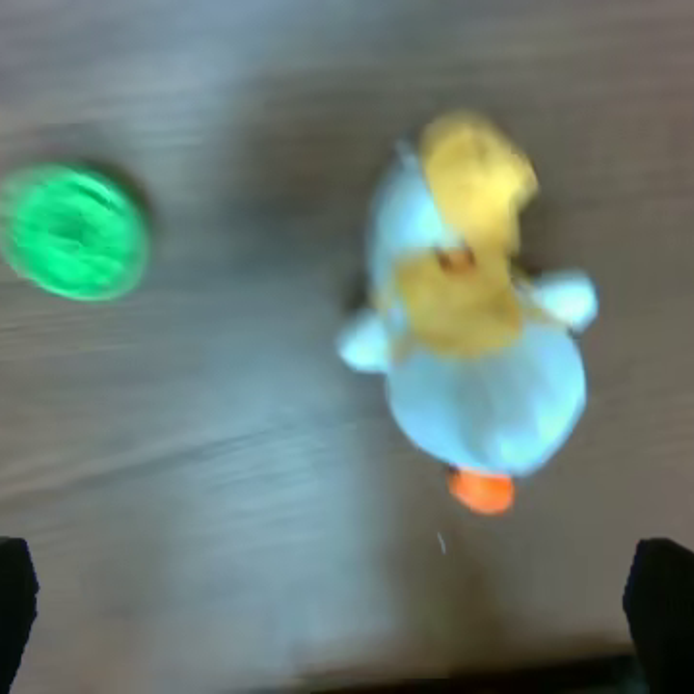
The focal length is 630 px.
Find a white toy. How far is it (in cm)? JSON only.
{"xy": [465, 328], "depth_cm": 22.3}
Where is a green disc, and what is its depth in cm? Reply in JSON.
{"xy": [70, 222], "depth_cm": 23.6}
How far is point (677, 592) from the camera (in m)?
0.081
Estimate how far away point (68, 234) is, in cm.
23.7
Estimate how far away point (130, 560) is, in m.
0.341
